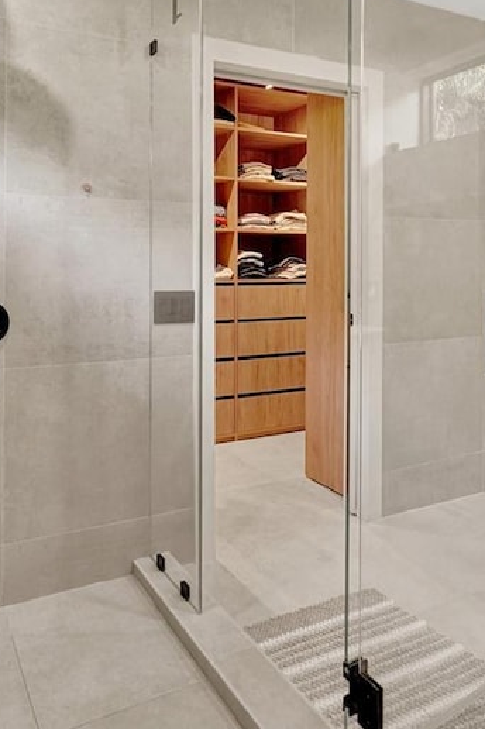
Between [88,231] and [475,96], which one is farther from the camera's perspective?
[88,231]

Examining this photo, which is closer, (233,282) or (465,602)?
(465,602)

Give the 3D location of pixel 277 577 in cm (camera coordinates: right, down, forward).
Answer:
(11, 77, 233)

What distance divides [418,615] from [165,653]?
77cm

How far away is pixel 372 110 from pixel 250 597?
1.66 metres

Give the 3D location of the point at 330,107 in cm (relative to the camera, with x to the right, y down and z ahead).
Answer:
(45, -133, 285)

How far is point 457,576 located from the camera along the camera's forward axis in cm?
170

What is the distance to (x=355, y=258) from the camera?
56.1 inches

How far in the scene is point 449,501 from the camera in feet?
5.66

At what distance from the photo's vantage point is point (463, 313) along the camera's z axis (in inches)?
64.1

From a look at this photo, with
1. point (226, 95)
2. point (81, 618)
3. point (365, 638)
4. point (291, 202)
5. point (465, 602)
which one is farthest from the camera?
point (291, 202)

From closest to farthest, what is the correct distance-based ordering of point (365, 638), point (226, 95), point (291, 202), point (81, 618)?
point (365, 638), point (81, 618), point (226, 95), point (291, 202)

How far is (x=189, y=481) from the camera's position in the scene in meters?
2.19

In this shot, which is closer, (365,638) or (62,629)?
(365,638)

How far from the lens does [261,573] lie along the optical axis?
2347mm

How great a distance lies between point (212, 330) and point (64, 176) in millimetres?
759

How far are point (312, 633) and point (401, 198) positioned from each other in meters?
1.39

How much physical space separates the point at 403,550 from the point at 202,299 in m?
0.98

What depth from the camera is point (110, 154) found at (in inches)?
77.7

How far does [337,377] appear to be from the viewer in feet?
9.80

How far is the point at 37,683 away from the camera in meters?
1.73

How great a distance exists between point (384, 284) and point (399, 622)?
845 millimetres

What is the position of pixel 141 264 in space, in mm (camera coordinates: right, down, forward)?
(-385, -387, 2104)
